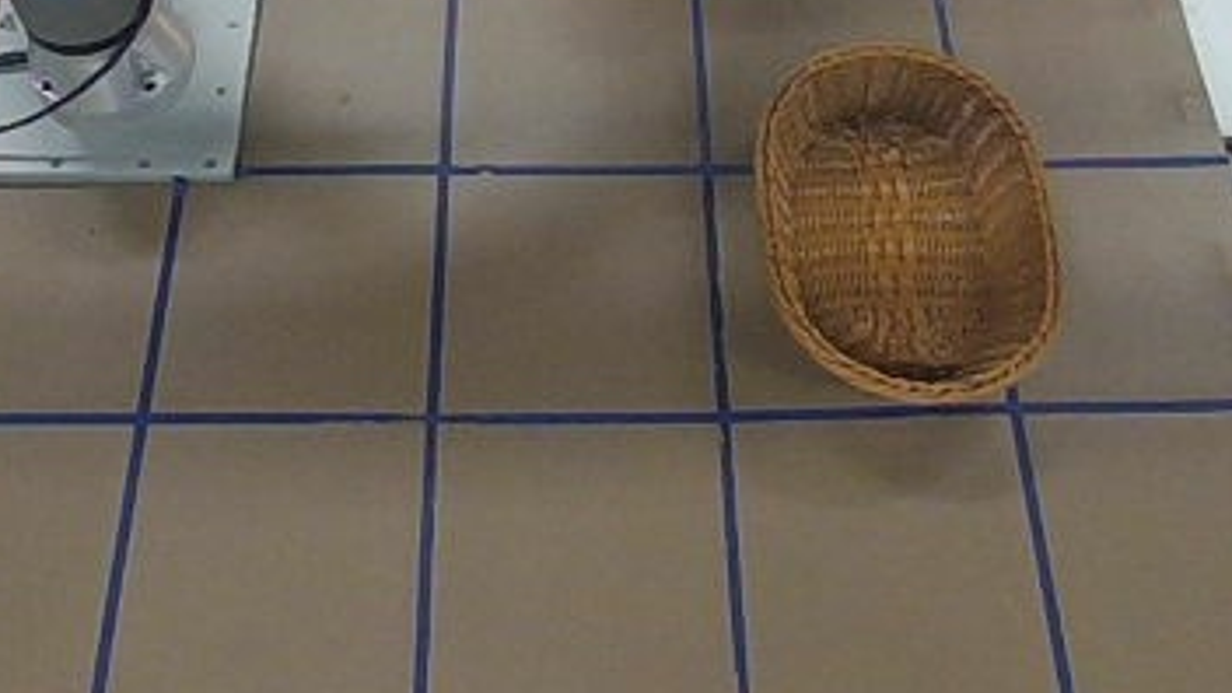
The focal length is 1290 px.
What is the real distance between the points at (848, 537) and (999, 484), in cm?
13.2
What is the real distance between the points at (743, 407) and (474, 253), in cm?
27.2
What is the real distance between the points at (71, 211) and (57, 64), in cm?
13.1
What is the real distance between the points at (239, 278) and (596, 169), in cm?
33.3
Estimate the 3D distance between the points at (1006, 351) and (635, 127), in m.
0.391
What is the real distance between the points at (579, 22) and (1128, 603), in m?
0.702
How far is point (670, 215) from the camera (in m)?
1.157
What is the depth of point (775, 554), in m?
1.007
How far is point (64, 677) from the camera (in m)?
0.963
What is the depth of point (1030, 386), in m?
1.064
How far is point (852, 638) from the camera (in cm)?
97.5
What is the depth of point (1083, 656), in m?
0.967
